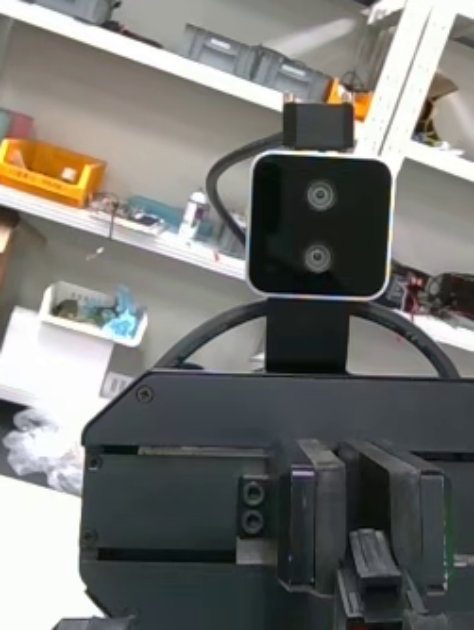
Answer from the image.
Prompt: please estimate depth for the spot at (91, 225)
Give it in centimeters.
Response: 239.1 centimeters

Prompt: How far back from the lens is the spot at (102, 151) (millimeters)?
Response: 2708 millimeters

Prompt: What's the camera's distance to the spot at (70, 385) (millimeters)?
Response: 2493 millimeters

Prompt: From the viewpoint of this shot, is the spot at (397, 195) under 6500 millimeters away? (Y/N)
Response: Y

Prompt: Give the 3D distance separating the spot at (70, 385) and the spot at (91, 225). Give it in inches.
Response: 21.1 inches

